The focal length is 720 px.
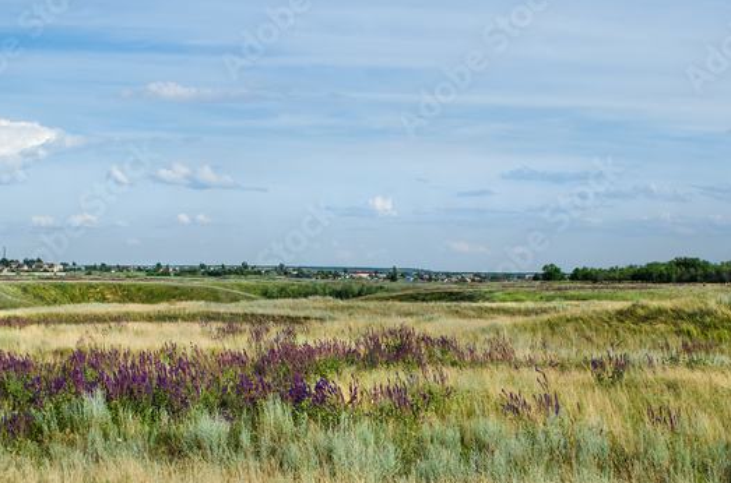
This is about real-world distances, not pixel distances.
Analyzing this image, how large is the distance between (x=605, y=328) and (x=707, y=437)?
575 inches

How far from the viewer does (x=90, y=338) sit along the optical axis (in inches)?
773

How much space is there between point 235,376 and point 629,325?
44.6ft

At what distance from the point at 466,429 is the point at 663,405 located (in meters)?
2.17

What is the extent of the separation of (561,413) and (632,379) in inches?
125

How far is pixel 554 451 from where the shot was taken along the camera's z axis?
6.35m

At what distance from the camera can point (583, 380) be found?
10359 mm

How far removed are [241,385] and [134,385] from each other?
1420 mm

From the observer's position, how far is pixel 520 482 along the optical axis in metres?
5.23

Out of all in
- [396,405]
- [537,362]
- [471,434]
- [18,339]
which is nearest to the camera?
[471,434]

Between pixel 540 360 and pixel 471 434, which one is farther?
pixel 540 360

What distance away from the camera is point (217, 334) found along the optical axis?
21670 mm

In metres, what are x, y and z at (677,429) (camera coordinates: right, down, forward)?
(3.08, 1.87, 6.91)

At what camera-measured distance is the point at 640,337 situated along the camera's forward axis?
18.3 m

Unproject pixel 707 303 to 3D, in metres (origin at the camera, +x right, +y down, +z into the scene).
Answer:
(10.16, 1.89, 20.92)

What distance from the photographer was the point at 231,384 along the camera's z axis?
32.0 ft

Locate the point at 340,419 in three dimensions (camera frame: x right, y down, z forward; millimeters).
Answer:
(-281, 2047, 8084)

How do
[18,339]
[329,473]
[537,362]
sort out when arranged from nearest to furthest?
[329,473], [537,362], [18,339]

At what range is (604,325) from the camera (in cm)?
2089

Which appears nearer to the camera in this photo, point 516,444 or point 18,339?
point 516,444

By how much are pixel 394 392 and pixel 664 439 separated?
3.64m

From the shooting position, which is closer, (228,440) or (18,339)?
(228,440)

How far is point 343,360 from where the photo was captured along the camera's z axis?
12.8 meters
